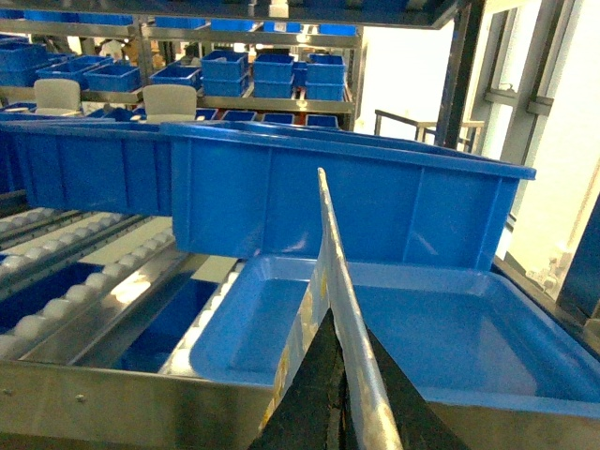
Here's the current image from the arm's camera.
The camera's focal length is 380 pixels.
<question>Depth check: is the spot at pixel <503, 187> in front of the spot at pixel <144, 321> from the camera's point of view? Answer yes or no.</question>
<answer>no</answer>
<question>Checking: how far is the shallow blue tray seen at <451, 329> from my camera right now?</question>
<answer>16.4 inches from the camera.</answer>
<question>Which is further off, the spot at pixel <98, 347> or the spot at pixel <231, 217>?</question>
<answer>Probably the spot at pixel <231, 217>.</answer>
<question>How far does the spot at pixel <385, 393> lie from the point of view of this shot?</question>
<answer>Roughly 2.7 inches from the viewpoint.</answer>
